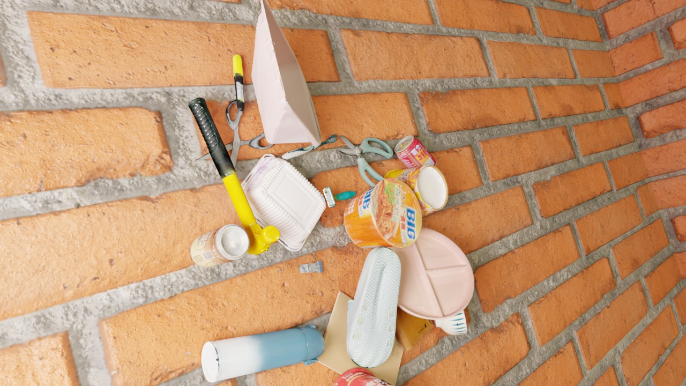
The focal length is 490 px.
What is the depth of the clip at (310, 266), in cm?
98.3
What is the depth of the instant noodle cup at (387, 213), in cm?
106.5
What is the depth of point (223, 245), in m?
0.785
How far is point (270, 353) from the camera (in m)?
0.819
